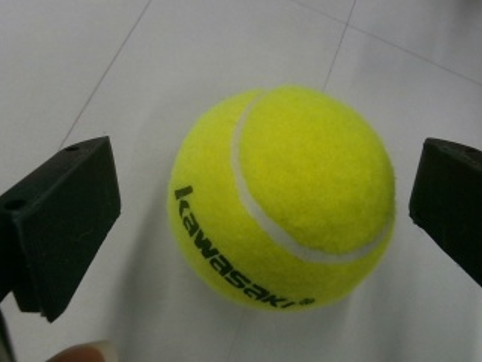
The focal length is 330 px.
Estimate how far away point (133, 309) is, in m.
0.120
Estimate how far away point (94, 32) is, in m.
0.147
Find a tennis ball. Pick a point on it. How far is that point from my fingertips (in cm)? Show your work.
Where the fingertips would meet: at (258, 166), depth ≈ 10.8 cm
Tennis ball: at (280, 201), depth ≈ 7.3 cm
Forward = object depth − fingertip depth = 7.3 − 10.8 = -3.5 cm
Right of the fingertips ≈ 0.4 cm
Down from the fingertips ≈ 0.9 cm
Straight-line distance = √(forward² + right² + down²) = √((-3.5)² + 0.4² + 0.9²) = 3.6 cm
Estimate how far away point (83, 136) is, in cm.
13.4
